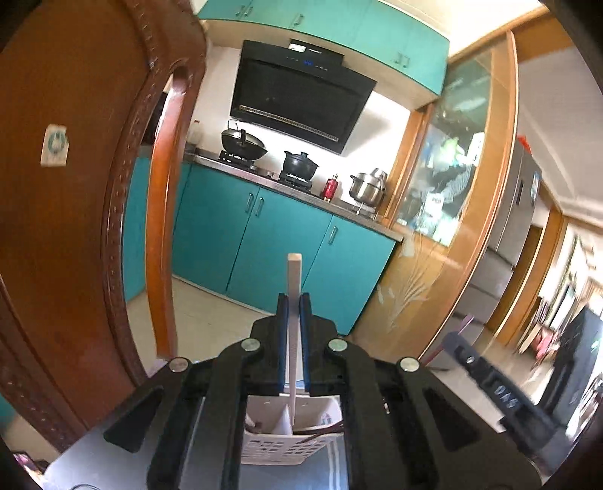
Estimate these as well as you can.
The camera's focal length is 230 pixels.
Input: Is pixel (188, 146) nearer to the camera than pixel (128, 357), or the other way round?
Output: The closer one is pixel (128, 357).
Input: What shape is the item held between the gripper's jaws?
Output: It is a long, thin, straight stick.
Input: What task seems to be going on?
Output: Putting a stick into or taking it out of a white basket
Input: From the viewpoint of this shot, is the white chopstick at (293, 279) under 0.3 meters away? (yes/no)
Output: Yes.
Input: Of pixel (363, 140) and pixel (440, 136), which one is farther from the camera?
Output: That's pixel (363, 140).
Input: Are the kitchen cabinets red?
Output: No, they're teal.
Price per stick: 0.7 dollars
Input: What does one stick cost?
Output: 0.7 dollars
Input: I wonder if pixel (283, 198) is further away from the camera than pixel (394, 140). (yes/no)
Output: No.
